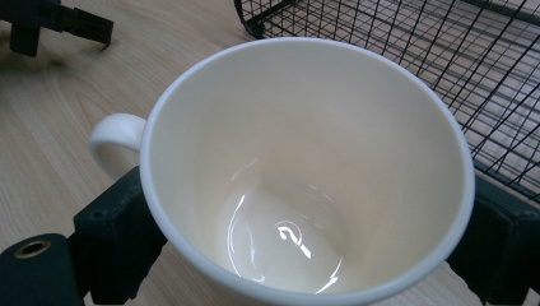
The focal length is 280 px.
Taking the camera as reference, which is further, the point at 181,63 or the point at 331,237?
the point at 181,63

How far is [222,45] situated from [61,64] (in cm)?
15.7

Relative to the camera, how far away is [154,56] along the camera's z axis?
0.269 m

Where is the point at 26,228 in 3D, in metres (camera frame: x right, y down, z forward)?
(-0.153, 0.048, 0.173)

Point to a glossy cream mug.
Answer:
(306,172)

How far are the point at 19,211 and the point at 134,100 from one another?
0.111m

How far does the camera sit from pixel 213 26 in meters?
0.294

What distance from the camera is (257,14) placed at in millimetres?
290

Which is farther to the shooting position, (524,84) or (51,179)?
(524,84)

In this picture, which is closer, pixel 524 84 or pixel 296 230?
pixel 296 230

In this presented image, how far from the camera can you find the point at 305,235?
12.2cm

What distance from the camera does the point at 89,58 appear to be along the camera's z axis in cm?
27.2

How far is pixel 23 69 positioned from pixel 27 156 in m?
0.117

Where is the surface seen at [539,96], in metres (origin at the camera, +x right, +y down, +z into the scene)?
(0.212, -0.044, 0.217)

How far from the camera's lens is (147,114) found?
0.738 ft

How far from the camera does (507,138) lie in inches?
7.68

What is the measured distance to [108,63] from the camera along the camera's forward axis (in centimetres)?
26.7

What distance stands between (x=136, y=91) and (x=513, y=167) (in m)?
0.291
